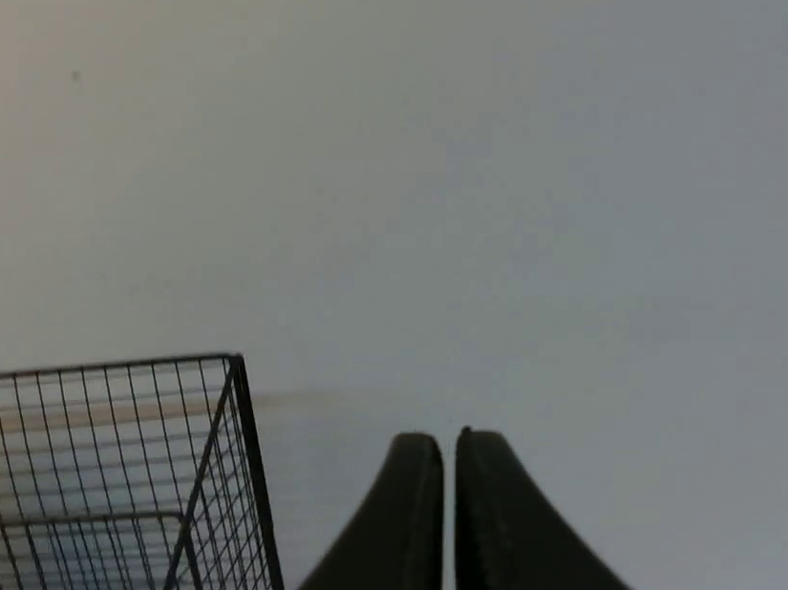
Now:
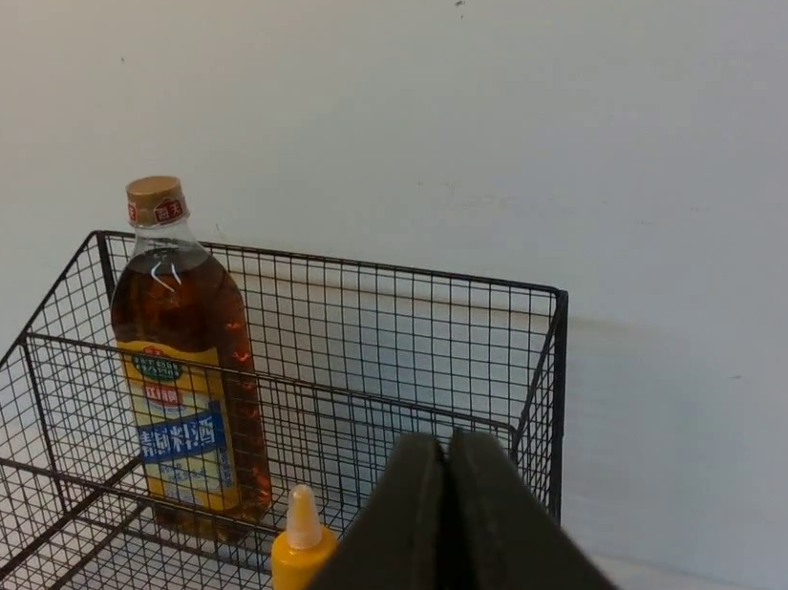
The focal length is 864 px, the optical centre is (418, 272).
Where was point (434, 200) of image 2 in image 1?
[67, 279]
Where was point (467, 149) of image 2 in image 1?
[93, 212]
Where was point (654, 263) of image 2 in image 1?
[325, 303]
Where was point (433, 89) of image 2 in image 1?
[39, 148]
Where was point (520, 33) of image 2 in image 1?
[124, 70]
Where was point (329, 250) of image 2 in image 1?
out of view
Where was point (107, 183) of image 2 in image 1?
out of view
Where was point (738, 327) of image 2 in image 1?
[426, 358]
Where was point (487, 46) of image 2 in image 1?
[91, 89]
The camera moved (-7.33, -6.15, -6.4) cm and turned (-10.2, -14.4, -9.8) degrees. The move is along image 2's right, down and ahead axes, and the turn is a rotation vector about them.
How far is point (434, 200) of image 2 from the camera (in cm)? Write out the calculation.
Same point in image 1: (67, 279)
Lens distortion: small
Without the rotation = (67, 279) rotated by (10.2, 14.4, 9.8) degrees = (313, 89)
Shift in x = 313 - 434 = -121 px
Pixels from centre = 313 - 418 = -105 px
Depth = (focal length * move right - pixels from centre * move ahead) / shift = (864 * (-7.33) - (-105) * (-6.4)) / (-121) = (-6333.12 - 672) / (-121) = -7005.12 / (-121) = 57.9 cm
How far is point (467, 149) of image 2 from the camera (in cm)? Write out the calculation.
Same point in image 1: (93, 212)
Lens distortion: small
Without the rotation = (93, 212) rotated by (10.2, 14.4, 9.8) degrees = (344, 26)
Shift in x = 344 - 467 = -123 px
Pixels from centre = 344 - 418 = -74 px
Depth = (focal length * move right - pixels from centre * move ahead) / shift = (864 * (-7.33) - (-74) * (-6.4)) / (-123) = (-6333.12 - 473.6) / (-123) = -6806.72 / (-123) = 55.3 cm
